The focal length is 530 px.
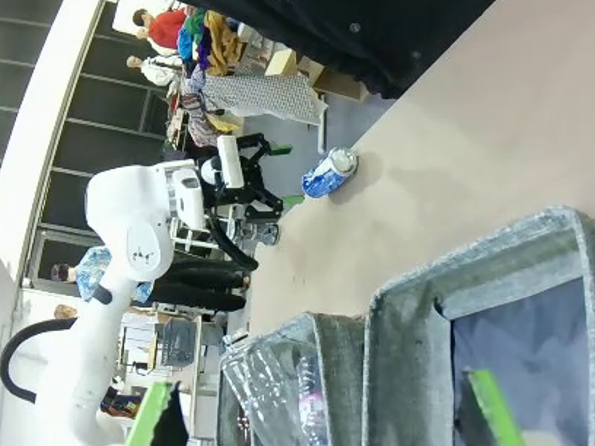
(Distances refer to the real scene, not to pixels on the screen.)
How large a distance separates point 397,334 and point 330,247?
36.5 cm

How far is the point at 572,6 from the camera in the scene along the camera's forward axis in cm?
42.2

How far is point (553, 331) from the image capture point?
38.8 cm

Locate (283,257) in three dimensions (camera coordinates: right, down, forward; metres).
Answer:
(-0.030, 0.074, 1.132)

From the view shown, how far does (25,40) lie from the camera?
577.0 cm

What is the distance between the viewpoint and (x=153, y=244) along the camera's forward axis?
0.76 meters

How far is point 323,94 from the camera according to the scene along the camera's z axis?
339.5 centimetres

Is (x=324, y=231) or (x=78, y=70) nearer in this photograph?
(x=324, y=231)

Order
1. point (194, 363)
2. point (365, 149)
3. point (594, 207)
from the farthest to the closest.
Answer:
point (194, 363) → point (365, 149) → point (594, 207)

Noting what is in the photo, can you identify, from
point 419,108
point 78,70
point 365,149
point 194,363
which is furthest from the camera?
point 78,70

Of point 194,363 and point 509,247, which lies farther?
point 194,363

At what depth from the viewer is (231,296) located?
4.86 m

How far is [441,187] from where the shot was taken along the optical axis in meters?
0.60

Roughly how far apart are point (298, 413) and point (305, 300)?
0.759 ft

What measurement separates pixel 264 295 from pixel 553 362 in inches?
35.18

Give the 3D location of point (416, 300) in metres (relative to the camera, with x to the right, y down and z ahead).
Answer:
(0.124, 0.081, 0.535)

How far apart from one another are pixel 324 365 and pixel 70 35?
6.77m

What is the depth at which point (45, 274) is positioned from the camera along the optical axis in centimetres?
578.0

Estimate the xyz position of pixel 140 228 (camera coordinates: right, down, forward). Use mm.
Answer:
(-230, 7, 749)

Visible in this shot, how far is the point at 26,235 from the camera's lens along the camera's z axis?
5511 millimetres

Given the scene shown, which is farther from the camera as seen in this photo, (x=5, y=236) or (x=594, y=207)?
(x=5, y=236)

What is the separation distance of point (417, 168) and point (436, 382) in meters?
0.28

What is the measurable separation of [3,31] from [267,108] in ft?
16.32
